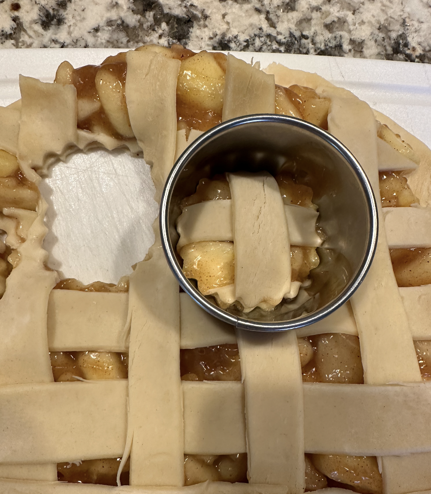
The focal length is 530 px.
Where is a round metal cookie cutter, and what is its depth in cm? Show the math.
Location: (328, 196)
Opposite edges: (199, 136), (365, 274)
Size in pixels = √((365 - 199)² + (274 - 136)²) = 216 px
Actual size ≈ 7.0 cm
Distance from the camera = focal length · actual size / size in pixels = 530 · 7.0 / 216 = 17.2 cm
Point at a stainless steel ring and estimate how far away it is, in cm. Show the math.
Location: (258, 135)
Opposite edges: (171, 173), (377, 232)
Size in pixels = √((377 - 171)² + (232 - 173)²) = 214 px
Actual size ≈ 6.6 cm
Distance from the camera = focal length · actual size / size in pixels = 530 · 6.6 / 214 = 16.3 cm
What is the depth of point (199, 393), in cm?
16.9
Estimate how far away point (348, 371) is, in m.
0.18
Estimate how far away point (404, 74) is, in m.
0.24
